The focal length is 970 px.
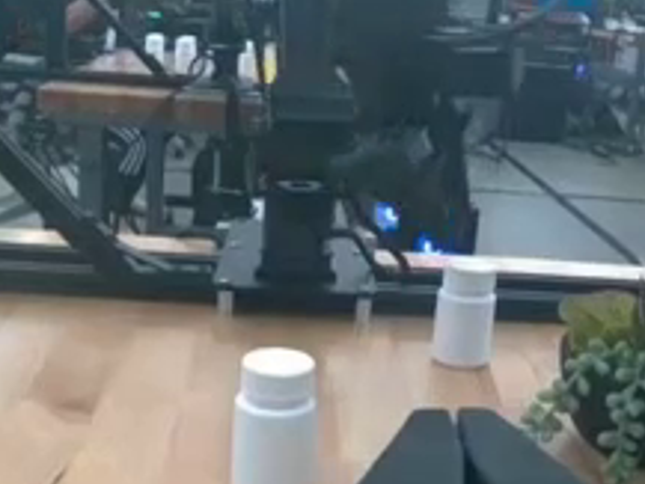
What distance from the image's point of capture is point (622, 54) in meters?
4.57

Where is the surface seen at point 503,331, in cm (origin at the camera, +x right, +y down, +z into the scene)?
(14.1, 7.0, 74.6)

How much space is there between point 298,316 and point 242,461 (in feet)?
0.92

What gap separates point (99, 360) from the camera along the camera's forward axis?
639 mm

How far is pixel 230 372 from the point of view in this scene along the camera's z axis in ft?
2.07

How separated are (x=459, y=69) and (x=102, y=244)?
32.0 cm

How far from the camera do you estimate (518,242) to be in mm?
3420

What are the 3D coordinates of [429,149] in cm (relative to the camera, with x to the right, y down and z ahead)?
(6.8, -5.7, 61.3)

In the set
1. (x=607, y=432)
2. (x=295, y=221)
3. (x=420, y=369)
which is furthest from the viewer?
(x=295, y=221)

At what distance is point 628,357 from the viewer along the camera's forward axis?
1.703 feet

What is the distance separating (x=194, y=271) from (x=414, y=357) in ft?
0.64

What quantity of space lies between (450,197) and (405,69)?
0.09m

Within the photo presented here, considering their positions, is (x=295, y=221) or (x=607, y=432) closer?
(x=607, y=432)

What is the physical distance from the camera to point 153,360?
2.114 feet

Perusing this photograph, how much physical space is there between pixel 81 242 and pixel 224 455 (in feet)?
0.96

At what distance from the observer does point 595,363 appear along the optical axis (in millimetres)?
527

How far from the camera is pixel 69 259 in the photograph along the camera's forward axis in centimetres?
78.0

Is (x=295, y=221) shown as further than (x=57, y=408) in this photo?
Yes

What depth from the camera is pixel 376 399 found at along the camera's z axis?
603mm

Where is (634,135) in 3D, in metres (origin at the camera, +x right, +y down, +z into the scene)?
(1.506, -0.512, 4.651)

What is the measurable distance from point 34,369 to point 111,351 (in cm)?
5.5

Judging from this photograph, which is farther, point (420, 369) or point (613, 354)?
point (420, 369)

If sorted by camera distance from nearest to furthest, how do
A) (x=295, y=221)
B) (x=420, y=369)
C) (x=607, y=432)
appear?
(x=607, y=432)
(x=420, y=369)
(x=295, y=221)
